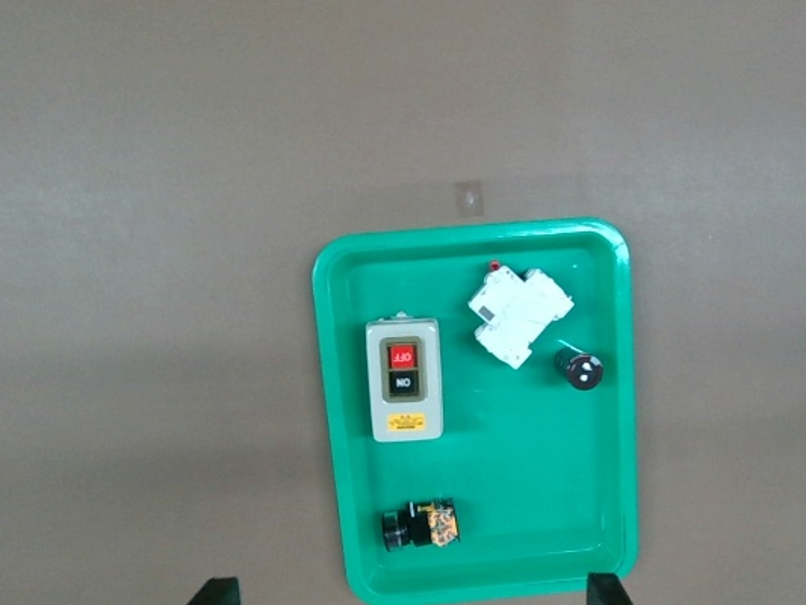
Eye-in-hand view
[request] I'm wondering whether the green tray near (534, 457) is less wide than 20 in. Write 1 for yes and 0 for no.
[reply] 1
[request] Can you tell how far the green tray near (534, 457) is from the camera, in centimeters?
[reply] 53.8 cm
